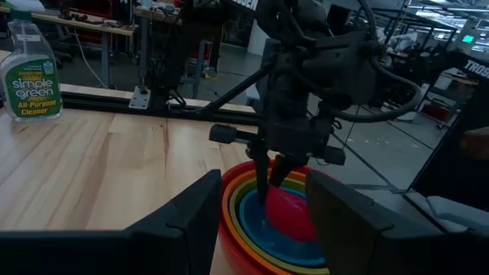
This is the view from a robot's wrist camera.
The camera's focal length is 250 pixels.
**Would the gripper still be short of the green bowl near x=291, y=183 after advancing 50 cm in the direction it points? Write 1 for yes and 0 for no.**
0

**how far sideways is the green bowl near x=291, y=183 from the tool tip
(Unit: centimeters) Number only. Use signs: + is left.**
-6.6

